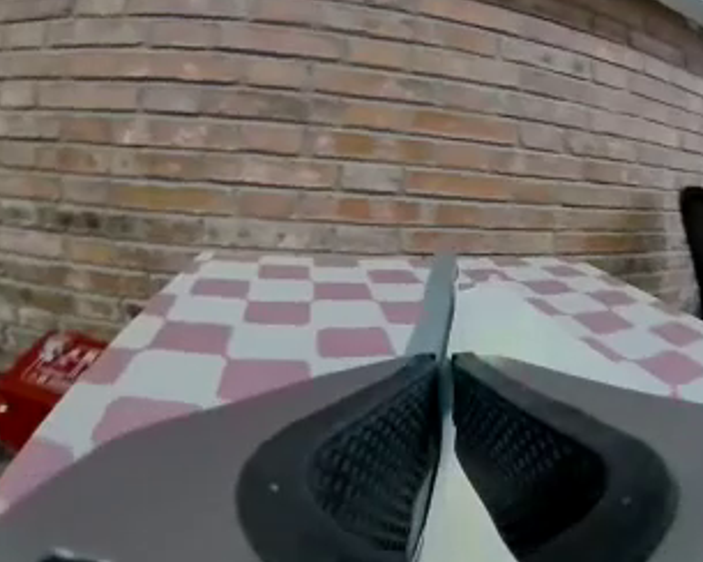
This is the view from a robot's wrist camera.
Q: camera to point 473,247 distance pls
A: Approximately 27.2 inches.
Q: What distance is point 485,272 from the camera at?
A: Looks like 24.6 inches.
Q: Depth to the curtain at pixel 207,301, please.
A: I'd need a view that shows the curtain, and this one doesn't.
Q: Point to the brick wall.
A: 282,100
